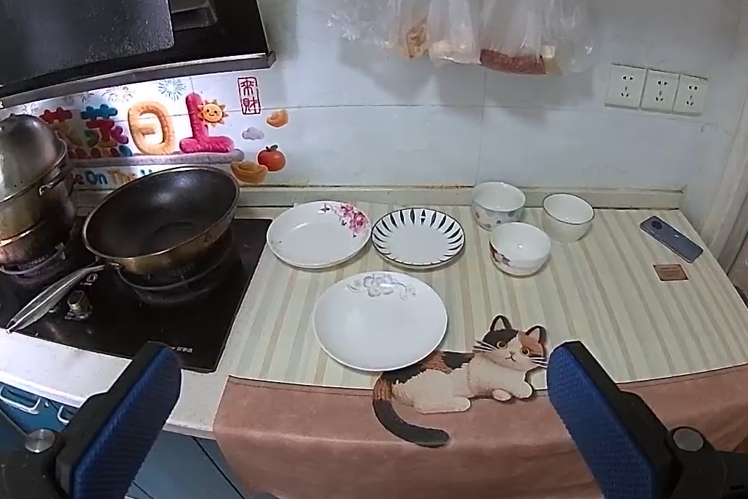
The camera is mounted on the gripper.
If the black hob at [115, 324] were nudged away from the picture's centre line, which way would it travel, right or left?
Left.
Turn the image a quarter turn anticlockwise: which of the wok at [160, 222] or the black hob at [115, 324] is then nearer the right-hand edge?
The black hob.
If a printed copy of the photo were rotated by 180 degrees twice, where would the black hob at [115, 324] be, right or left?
Left.
